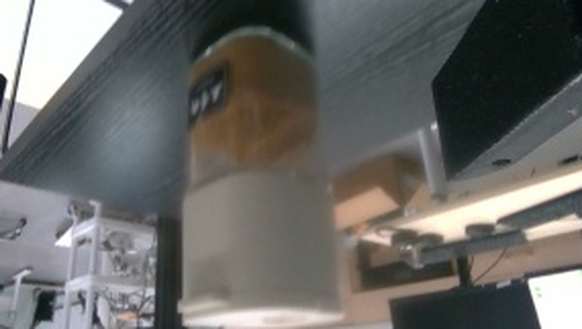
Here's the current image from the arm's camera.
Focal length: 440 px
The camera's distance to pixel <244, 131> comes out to 0.180 m.
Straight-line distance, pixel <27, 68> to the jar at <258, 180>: 0.510 m.
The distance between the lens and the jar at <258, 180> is 0.170 m.
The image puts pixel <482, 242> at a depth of 1.530 m.
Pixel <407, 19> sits 0.212 m from the camera.
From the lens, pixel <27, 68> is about 0.545 m away.
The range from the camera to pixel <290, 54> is 0.209 m.
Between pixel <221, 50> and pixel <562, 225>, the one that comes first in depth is pixel <221, 50>.
